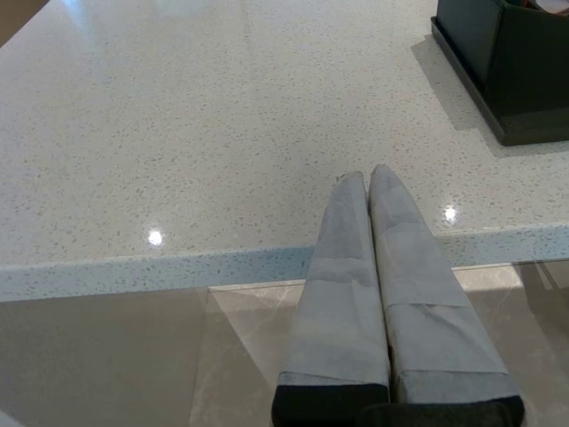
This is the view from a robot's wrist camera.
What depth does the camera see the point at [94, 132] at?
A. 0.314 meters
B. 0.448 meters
B.
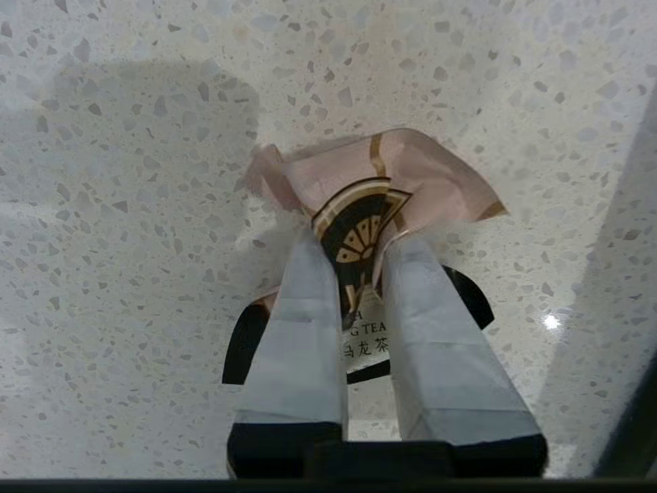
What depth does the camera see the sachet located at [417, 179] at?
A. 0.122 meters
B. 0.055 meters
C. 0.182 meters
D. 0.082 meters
A.
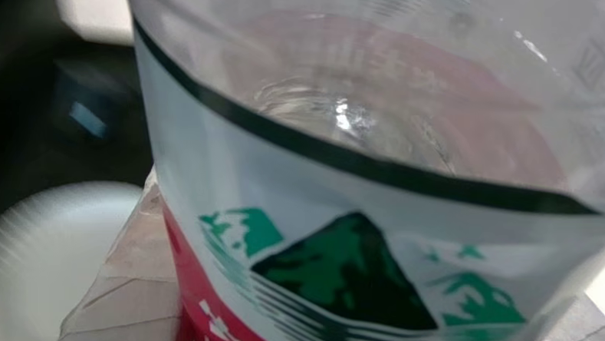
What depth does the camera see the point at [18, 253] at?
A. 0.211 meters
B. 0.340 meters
A.
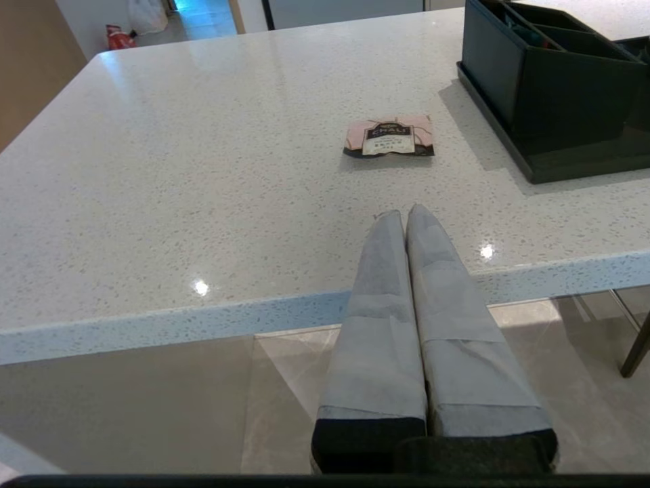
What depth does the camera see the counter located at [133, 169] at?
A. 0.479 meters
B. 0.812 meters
A.
